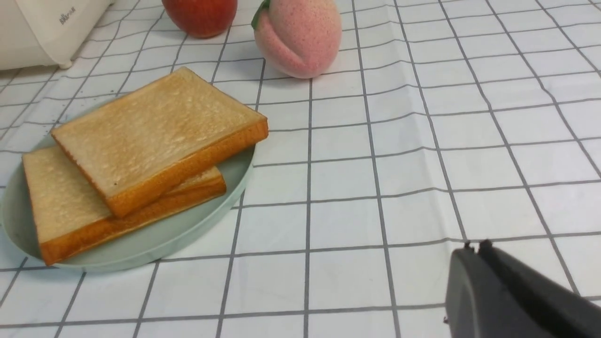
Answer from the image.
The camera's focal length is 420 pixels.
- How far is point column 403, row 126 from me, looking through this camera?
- 32.7 cm
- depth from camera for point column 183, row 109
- 31.5 cm
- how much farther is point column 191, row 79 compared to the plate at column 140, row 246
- 7.1 cm
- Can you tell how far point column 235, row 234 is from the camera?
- 27.6 cm
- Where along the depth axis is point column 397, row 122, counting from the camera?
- 33.1 cm
